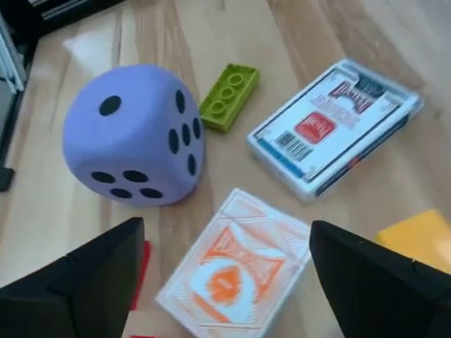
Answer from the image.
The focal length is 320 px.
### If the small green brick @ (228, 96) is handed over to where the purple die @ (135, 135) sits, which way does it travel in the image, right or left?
left

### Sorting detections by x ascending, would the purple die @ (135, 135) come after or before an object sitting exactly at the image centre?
before

